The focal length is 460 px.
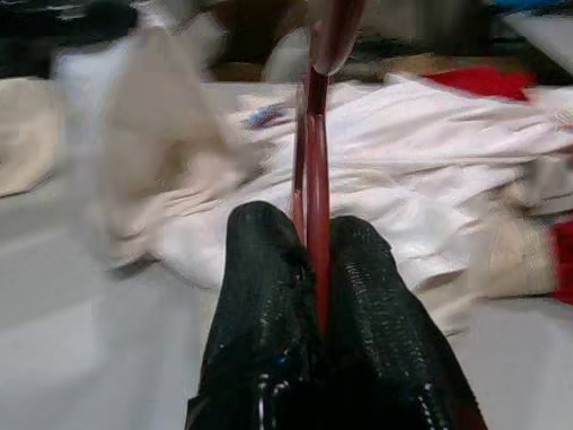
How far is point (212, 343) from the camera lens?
0.063 metres

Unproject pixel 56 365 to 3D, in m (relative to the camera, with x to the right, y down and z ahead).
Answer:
(-0.147, 0.096, 0.290)

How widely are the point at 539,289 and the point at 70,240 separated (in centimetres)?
38.0

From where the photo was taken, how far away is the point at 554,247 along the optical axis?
1.047 ft

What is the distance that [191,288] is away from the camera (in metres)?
0.339

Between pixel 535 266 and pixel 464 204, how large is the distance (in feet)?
0.204

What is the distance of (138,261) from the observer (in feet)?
1.232

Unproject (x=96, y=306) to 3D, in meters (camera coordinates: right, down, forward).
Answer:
(-0.140, 0.067, 0.334)

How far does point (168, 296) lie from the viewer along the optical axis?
33.6 centimetres

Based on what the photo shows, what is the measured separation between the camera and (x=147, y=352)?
0.294 m

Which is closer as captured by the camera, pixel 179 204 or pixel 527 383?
pixel 527 383

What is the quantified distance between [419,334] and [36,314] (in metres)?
0.339

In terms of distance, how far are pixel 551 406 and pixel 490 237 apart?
118 mm

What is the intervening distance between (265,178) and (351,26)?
31.6 cm

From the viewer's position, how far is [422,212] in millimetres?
290

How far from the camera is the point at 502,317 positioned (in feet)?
0.985

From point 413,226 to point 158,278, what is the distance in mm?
196

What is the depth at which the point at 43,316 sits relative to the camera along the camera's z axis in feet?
1.078

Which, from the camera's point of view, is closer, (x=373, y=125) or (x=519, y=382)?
(x=519, y=382)

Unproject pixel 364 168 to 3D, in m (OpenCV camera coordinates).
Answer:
(0.059, -0.035, 0.346)
